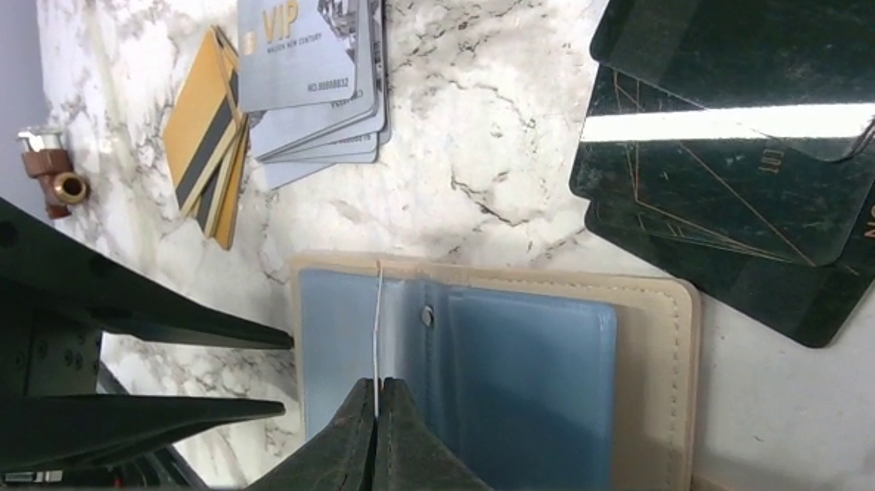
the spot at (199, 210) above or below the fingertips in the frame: above
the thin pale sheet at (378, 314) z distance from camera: 16.6 cm
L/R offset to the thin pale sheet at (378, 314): left by 0.2 cm
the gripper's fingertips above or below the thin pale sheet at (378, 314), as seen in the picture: below
